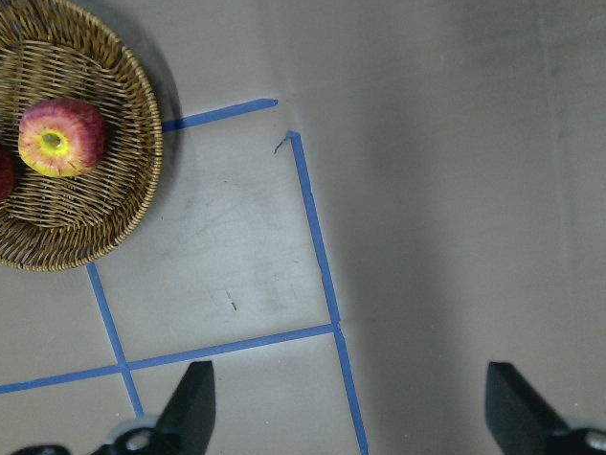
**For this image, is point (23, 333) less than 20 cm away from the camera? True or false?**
false

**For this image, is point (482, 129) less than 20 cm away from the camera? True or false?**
false

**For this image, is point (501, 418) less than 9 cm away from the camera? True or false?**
false

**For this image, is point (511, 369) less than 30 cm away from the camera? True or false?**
true

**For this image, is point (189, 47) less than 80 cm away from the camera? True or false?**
true

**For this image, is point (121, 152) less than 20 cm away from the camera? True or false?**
false

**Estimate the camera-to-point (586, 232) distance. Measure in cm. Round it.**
43 cm

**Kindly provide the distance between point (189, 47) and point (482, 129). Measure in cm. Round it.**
28 cm

